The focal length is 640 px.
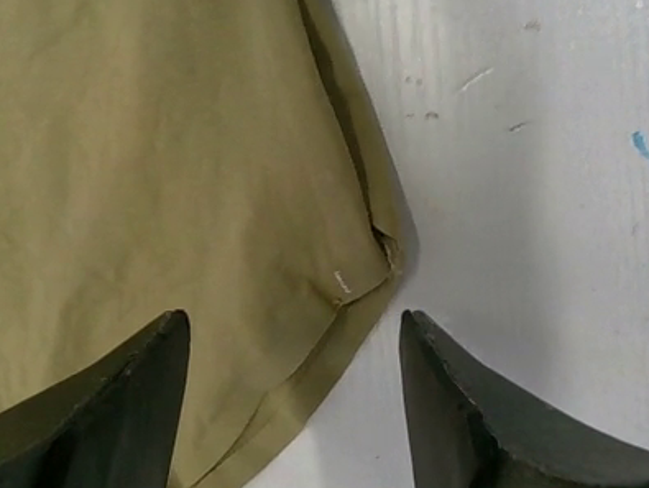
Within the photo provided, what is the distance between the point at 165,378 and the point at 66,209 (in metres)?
0.104

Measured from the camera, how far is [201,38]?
0.174 meters

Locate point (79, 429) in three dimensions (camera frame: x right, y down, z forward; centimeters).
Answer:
(-3.1, 2.3, 8.2)

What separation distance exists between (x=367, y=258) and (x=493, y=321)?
3.7 cm

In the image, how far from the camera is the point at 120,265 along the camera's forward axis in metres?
0.203

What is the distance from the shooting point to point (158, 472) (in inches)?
4.68

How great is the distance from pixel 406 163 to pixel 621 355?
7.3 centimetres

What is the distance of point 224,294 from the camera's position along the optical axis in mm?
193

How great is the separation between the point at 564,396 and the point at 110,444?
12.1 centimetres

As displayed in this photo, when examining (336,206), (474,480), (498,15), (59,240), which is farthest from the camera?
(59,240)

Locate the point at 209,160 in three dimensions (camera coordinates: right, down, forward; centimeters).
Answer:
(-3.3, -2.4, 18.3)

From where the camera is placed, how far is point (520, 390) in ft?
0.321

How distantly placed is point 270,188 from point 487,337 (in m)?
0.072

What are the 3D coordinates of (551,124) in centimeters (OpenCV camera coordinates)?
(5.5, -2.9, 15.3)

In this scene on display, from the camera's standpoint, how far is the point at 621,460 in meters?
0.068

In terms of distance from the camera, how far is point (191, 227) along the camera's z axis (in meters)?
0.191

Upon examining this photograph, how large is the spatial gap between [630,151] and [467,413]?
0.092 m

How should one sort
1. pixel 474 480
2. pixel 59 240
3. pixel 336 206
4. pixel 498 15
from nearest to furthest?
pixel 474 480 → pixel 498 15 → pixel 336 206 → pixel 59 240

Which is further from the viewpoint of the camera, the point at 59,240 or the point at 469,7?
the point at 59,240

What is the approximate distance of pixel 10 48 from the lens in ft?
0.648

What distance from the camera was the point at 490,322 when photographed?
0.170 meters

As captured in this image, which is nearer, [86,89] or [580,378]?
[580,378]

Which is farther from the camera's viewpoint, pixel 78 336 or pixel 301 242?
pixel 78 336
